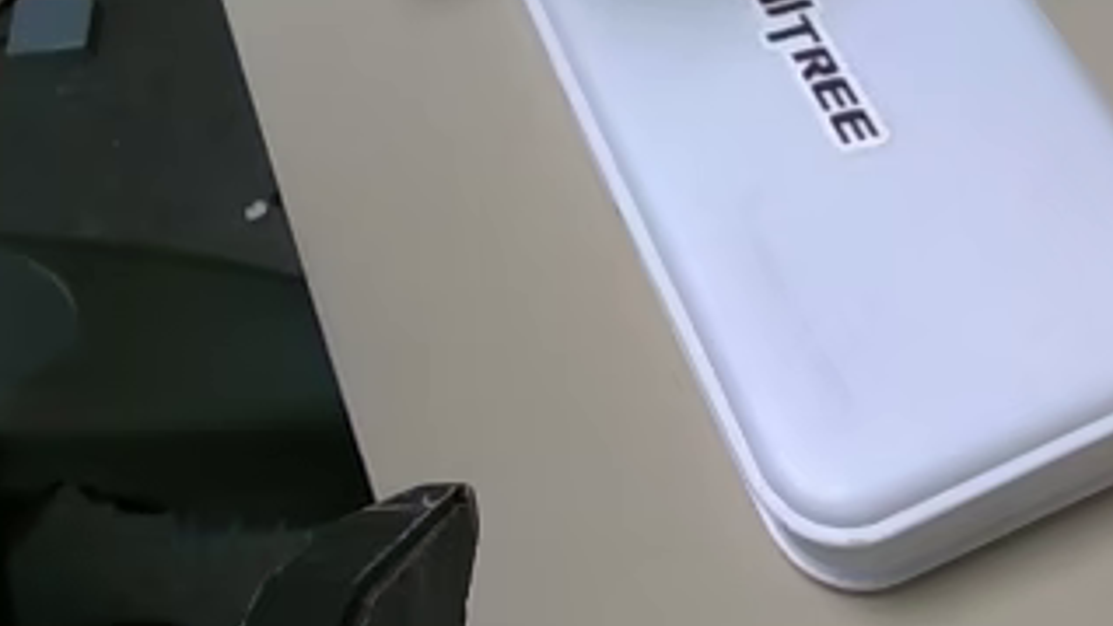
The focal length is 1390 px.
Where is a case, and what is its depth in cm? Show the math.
Pixel: (890, 176)
Edge pixels: (629, 229), (1050, 31)
Apparent size = √((1050 - 629)² + (229 - 31)²) = 465 px
Real size ≈ 8.8 cm
Depth = focal length · real size / apparent size = 1390 · 8.8 / 465 = 26.3 cm
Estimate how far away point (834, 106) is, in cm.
25.5
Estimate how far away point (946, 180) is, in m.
0.246
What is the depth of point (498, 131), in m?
0.291
